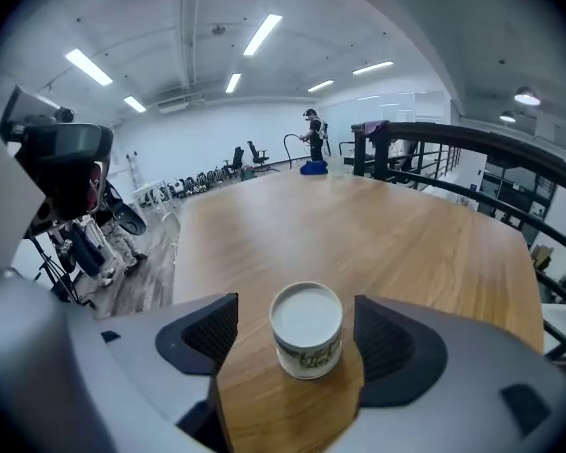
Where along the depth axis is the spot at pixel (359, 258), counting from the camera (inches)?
~10.0 inches.
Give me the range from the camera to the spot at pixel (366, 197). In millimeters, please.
~476 millimeters.
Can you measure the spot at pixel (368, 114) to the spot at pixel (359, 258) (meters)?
~6.081 meters.
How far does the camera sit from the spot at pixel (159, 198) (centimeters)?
~259.8 centimeters.
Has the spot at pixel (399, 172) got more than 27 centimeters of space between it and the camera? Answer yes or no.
Yes.
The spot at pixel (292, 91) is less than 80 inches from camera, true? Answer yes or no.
No.
